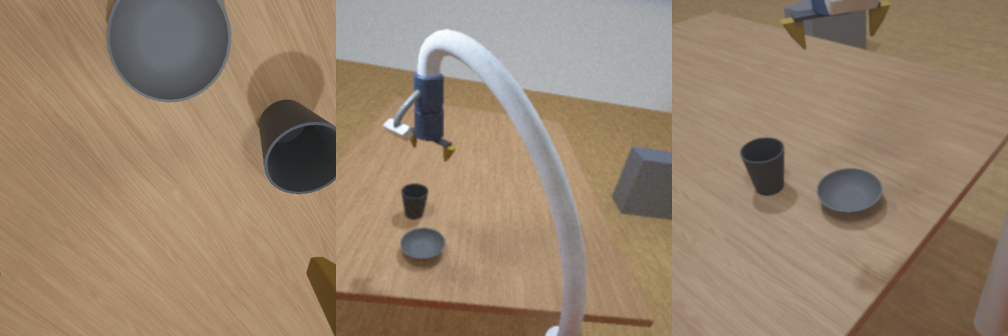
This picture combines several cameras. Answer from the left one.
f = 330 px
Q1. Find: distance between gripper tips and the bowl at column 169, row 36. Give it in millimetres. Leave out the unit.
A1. 295

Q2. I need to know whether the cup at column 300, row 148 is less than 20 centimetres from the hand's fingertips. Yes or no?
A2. no

